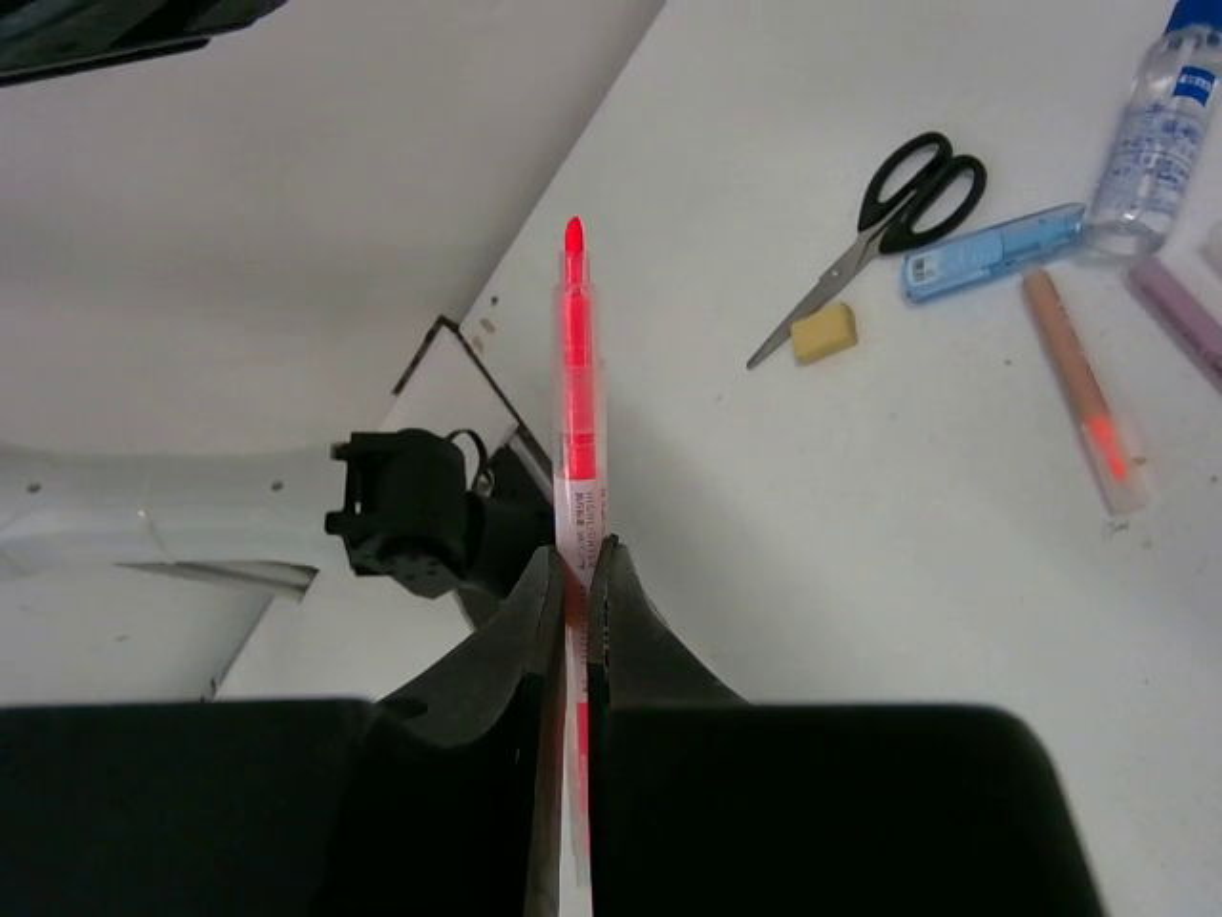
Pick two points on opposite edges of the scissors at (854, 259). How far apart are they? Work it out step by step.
True span ≈ 15.2 cm
Opposite edges: (747, 367), (959, 155)
Span in the image = √((959 - 747)² + (367 - 155)²) = 300 px
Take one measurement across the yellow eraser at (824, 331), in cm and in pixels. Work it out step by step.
True span ≈ 3.5 cm
Opposite edges: (792, 344), (855, 320)
Span in the image = √((855 - 792)² + (344 - 320)²) = 67 px
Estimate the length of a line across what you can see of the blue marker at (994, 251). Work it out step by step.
True span ≈ 2.3 cm
Opposite edges: (987, 229), (1002, 276)
Span in the image = √((1002 - 987)² + (276 - 229)²) = 49 px
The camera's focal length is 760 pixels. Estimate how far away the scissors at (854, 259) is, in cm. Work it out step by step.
Distance = focal length × true span / span in the image = 760 × 15.2 / 300 = 38.5 cm
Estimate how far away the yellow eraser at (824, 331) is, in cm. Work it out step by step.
Distance = focal length × true span / span in the image = 760 × 3.5 / 67 = 39.7 cm
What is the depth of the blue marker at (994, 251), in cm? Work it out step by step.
Distance = focal length × true span / span in the image = 760 × 2.3 / 49 = 35.7 cm
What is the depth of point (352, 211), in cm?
63.8
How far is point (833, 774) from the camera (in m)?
0.032
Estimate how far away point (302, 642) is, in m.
0.755
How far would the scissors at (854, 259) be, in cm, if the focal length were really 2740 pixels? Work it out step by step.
Distance = focal length × true span / span in the image = 2740 × 15.2 / 300 = 138.8 cm
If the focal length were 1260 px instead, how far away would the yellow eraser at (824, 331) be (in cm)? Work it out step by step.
Distance = focal length × true span / span in the image = 1260 × 3.5 / 67 = 65.8 cm
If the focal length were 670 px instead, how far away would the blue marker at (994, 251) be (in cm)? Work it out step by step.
Distance = focal length × true span / span in the image = 670 × 2.3 / 49 = 31.4 cm
